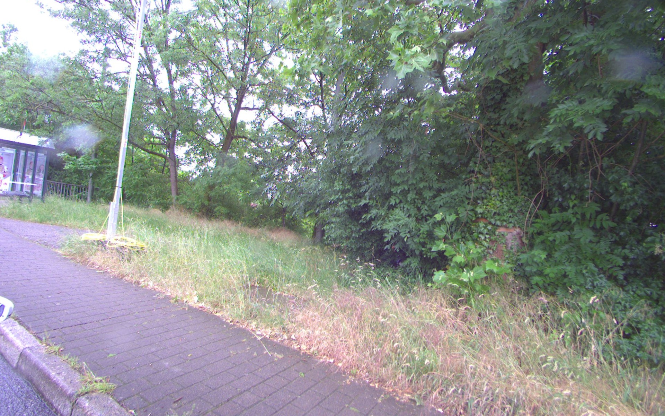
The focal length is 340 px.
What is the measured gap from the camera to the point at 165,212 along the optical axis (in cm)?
1546

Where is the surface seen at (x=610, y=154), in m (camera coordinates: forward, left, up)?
(3.76, -3.05, 0.66)

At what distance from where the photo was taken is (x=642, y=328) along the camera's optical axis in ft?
10.3

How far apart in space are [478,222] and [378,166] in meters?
1.46

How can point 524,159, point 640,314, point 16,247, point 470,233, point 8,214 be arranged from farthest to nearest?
point 8,214 → point 16,247 → point 470,233 → point 524,159 → point 640,314

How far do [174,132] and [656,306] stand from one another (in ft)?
51.6

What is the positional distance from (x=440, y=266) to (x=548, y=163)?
1.85 m

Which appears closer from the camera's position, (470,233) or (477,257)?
(477,257)

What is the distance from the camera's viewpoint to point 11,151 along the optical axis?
49.6 feet

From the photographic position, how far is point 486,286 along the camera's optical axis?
3841 millimetres

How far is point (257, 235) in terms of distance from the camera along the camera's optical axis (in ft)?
43.8

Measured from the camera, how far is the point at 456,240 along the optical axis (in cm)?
402

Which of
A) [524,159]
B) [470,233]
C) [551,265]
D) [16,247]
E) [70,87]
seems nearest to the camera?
[551,265]

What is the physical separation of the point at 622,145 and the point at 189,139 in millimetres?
16627

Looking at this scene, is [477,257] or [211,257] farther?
[211,257]

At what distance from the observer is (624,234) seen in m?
3.51

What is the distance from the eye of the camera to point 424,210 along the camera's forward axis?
181 inches

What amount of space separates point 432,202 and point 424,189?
0.21m

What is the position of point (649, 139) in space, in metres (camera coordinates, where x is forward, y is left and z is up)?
(3.54, -3.27, 0.78)

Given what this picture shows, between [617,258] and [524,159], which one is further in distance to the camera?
[524,159]

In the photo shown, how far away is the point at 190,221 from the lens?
44.1 ft

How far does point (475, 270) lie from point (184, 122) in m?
11.5

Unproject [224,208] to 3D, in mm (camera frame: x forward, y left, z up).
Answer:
(17147, 5493, 435)
